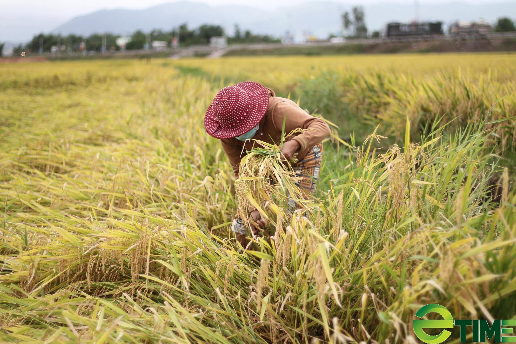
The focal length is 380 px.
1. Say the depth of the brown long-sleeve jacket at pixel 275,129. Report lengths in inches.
71.5 in
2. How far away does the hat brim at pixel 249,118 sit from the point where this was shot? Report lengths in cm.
167.2 cm
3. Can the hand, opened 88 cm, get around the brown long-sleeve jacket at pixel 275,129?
yes
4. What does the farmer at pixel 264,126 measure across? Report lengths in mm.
403 mm
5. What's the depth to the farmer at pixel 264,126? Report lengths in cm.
184.8 cm
